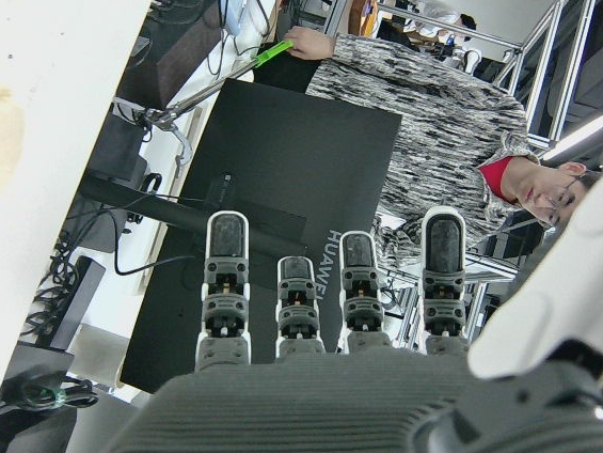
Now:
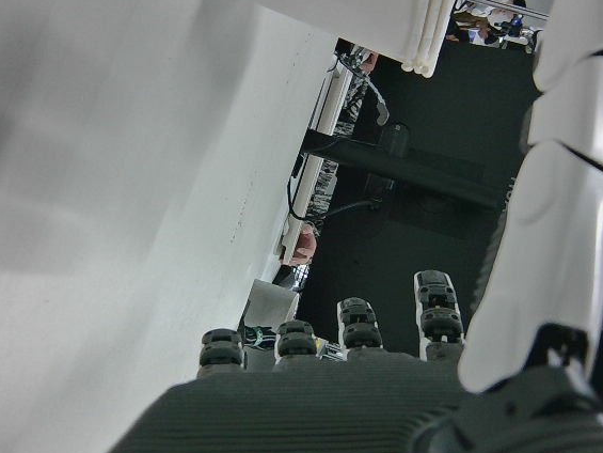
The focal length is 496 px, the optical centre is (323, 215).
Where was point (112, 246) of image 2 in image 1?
out of view
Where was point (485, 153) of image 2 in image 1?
[305, 203]
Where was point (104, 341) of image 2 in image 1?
out of view
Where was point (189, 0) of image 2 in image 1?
out of view
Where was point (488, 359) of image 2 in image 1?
on the gripper
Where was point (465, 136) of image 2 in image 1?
[289, 188]
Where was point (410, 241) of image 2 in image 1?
hidden
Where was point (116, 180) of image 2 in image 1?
out of view
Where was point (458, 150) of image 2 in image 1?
[282, 201]
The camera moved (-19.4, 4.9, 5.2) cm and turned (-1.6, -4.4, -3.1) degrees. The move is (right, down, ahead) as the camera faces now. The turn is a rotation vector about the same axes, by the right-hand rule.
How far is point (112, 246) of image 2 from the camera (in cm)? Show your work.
In image 1: out of view, so can't triangulate
Depth ≈ 22.3 cm
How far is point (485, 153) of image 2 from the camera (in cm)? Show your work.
In image 1: (305, 203)
Lens distortion: small
Corrected for the turn = (305, 203) rotated by (1.6, 4.4, 3.1) degrees = (344, 189)
Disparity in x = 344 − 485 = -141 px
Pixels from centre = 344 − 323 = 21 px
Depth = (focal length × move right − pixels from centre × move ahead) ÷ disparity = (496 × (-19.4) − 21 × 5.2) ÷ (-141) = (-9622.4 − 109.2) ÷ (-141) = -9731.6 ÷ (-141) = 69.0 cm
